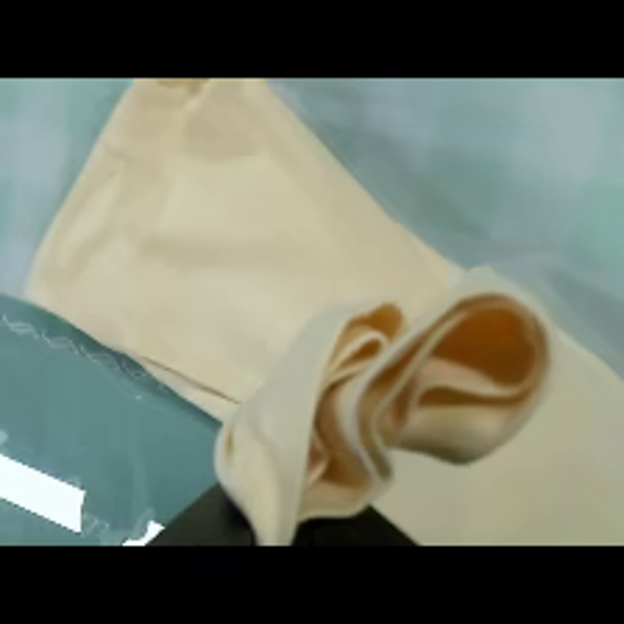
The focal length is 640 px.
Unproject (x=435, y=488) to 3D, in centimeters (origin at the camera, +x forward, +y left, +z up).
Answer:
(36.8, -9.5, -8.2)

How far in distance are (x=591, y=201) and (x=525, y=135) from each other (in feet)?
0.159

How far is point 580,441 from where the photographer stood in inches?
13.53

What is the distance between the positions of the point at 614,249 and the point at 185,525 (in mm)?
283

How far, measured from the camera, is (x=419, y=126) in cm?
35.2

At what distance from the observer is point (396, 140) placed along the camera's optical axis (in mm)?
357

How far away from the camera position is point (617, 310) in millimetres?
331

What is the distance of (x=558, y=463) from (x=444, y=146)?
184 mm

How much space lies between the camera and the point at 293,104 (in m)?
0.364

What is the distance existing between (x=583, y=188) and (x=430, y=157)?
79 millimetres

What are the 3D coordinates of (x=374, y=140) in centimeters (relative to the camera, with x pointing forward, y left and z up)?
(36.0, -5.8, 11.6)

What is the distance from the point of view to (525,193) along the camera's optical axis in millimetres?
338

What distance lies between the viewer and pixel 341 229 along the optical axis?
0.351 m

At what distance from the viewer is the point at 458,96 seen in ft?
1.120

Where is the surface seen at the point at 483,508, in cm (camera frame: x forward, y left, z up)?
(36.1, -12.0, -9.1)

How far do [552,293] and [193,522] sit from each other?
26.9 cm

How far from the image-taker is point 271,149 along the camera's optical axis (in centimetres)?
35.9
